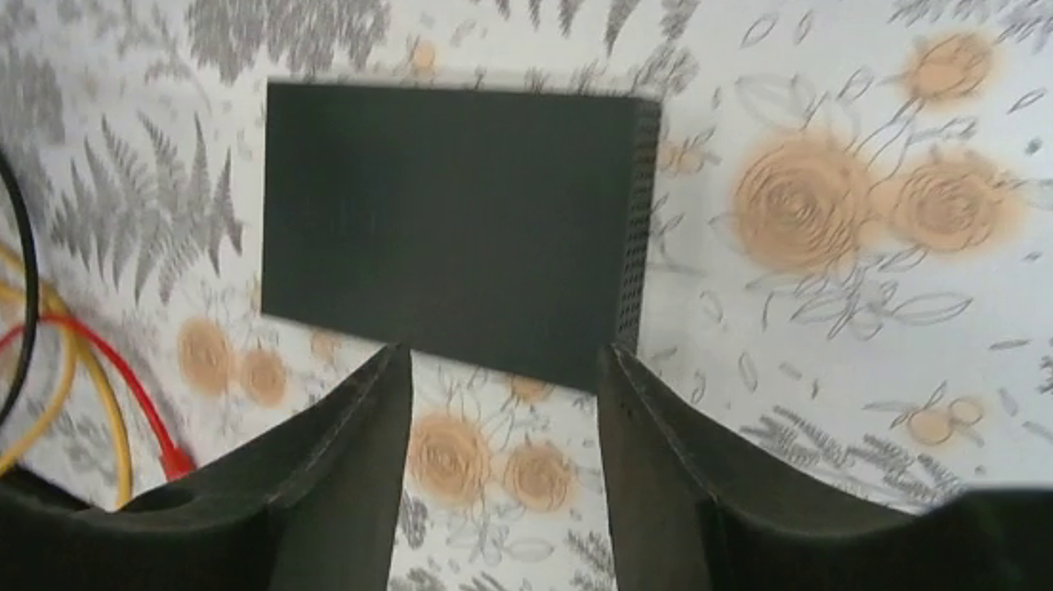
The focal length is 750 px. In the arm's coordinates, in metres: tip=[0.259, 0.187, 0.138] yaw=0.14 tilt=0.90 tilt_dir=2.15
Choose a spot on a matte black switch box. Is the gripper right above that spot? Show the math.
Matte black switch box: pixel (460, 224)
Spot straight below the gripper: (679, 292)
Offset right in the picture ≈ -0.071 m
Offset up in the picture ≈ 0.023 m
Picture right, in the arm's axes = (cos(yaw), sin(yaw)) = (cos(0.14), sin(0.14)) = (0.990, 0.140)
Picture up, in the arm's axes = (-sin(yaw), cos(yaw)) = (-0.140, 0.990)
Move = offset right × picture right + offset up × picture up = -0.071 × (0.990, 0.140) + 0.023 × (-0.140, 0.990) = (-0.074, 0.013) m
Target = tip + move = (0.259, 0.187) + (-0.074, 0.013) = (0.185, 0.200) m
Length of the move = √((-0.074)² + 0.013²) = 0.075 m
Lined up (within 0.02 m)? 0.075 ≥ 0.02, so no
